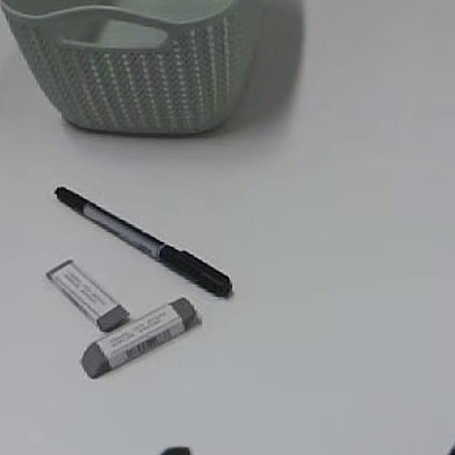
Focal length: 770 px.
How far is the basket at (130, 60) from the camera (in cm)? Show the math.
Real size ≈ 13.7 cm
Edge pixels: (27, 61), (250, 61)
Apparent size = 250 - 27 = 223 px
Depth = focal length * real size / apparent size = 770 * 13.7 / 223 = 47.3 cm
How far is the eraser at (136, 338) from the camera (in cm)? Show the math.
Real size ≈ 6.4 cm
Edge pixels: (84, 366), (193, 308)
Apparent size = sqrt((193 - 84)^2 + (366 - 308)^2) = 123 px
Depth = focal length * real size / apparent size = 770 * 6.4 / 123 = 40.1 cm
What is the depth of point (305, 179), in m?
0.502
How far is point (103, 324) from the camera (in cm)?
41.8
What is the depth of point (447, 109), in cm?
54.7
